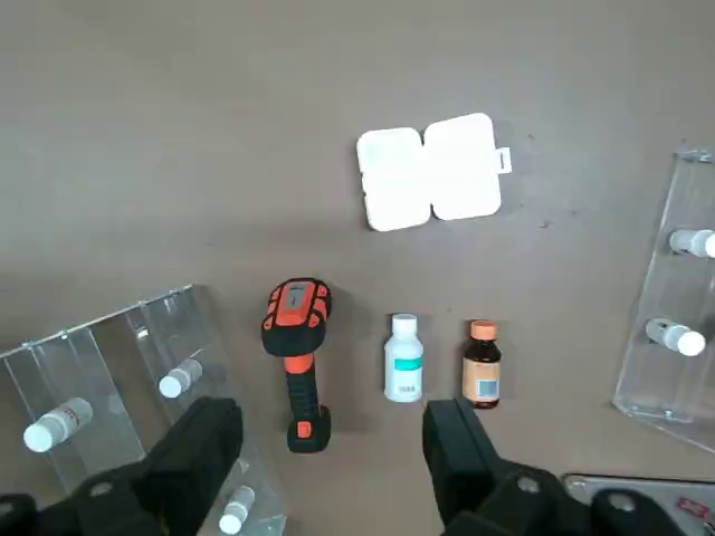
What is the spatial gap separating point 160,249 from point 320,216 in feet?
0.683

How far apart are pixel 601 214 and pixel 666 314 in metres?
0.145

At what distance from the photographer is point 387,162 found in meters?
0.481

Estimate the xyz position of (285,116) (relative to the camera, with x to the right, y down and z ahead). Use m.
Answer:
(-0.088, -0.182, 0.504)

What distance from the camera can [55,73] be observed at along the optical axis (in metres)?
0.513

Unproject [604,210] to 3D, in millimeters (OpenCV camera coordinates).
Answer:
(284, -72, 499)

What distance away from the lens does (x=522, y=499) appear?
0.086 m

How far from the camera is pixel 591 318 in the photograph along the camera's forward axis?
52.1cm

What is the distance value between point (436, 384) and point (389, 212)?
0.227 metres

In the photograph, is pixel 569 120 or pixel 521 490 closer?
pixel 521 490

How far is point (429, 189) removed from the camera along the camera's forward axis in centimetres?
49.2

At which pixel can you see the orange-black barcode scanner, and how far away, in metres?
(295, 361), 0.461 metres

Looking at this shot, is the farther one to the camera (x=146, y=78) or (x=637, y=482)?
(x=637, y=482)

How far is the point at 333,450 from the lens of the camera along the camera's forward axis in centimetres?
57.2

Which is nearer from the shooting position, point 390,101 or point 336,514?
point 390,101

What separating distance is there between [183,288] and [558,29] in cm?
52.6

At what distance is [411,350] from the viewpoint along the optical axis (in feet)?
1.650

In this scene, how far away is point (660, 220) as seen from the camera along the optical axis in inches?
19.57
